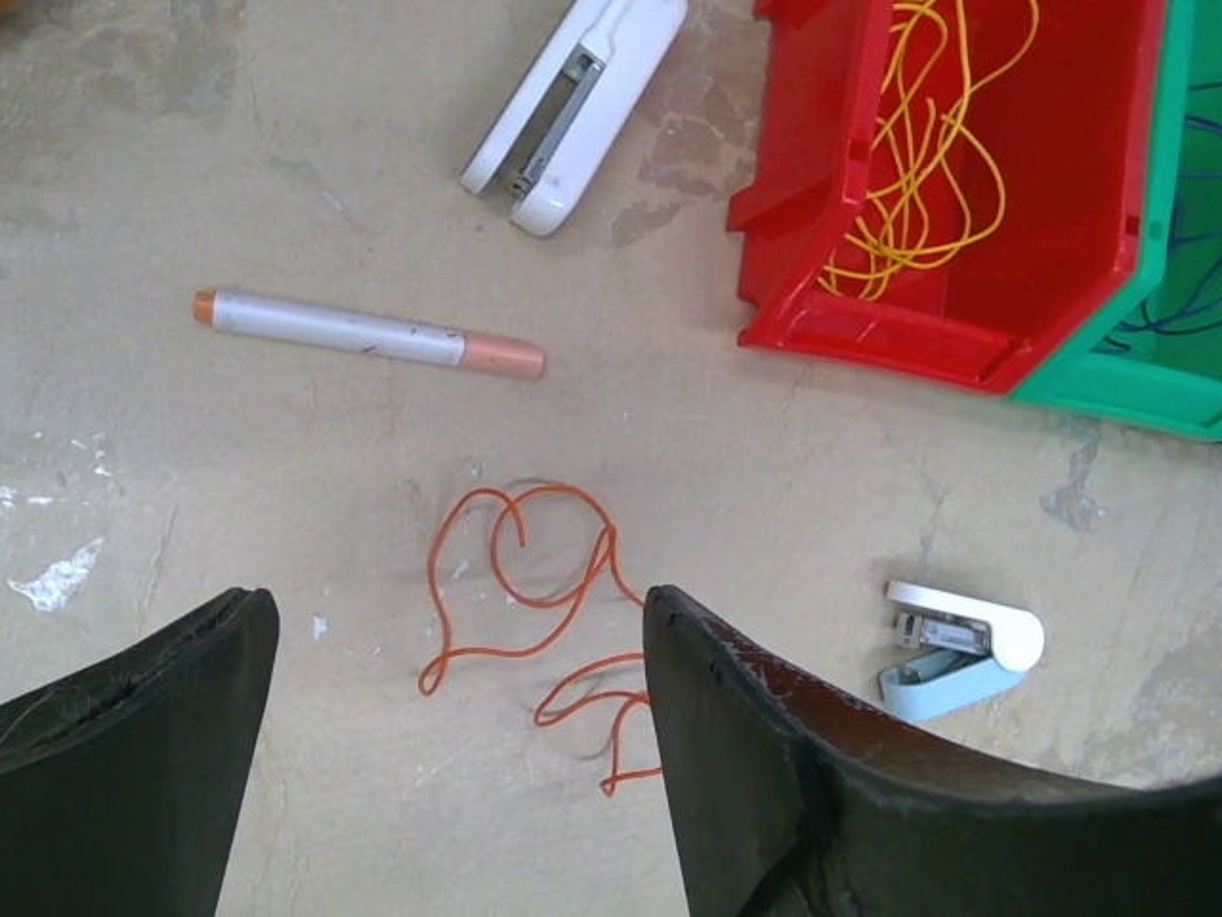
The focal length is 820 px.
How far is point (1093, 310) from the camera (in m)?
0.294
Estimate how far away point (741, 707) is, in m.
0.092
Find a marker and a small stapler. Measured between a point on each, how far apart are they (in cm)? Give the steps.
Marker: pixel (241, 314), depth ~ 27.5 cm
Small stapler: pixel (556, 128), depth ~ 29.0 cm
Offset across the image ~ 12.7 cm
Depth offset = 29.0 - 27.5 = 1.5 cm
Total distance = sqrt(offset across the image**2 + depth offset**2) = sqrt(12.7**2 + 1.5**2) = 12.8 cm
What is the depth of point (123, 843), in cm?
8.7
